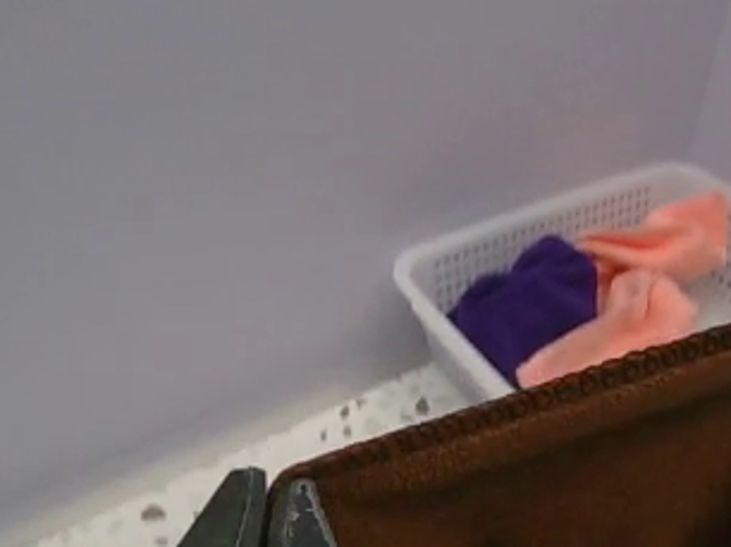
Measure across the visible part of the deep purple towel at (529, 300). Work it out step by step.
Real size ≈ 6.9 cm
Edges: (507, 273), (559, 336)
Apparent size = √((559 - 507)² + (336 - 273)²) = 82 px
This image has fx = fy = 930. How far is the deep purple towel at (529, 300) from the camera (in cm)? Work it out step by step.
Depth = focal length × real size / apparent size = 930 × 6.9 / 82 = 78.3 cm
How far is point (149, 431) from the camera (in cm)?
77.2
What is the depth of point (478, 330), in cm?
79.5
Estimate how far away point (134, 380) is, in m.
0.730
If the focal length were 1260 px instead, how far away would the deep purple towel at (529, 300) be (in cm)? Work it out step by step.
Depth = focal length × real size / apparent size = 1260 × 6.9 / 82 = 106.0 cm
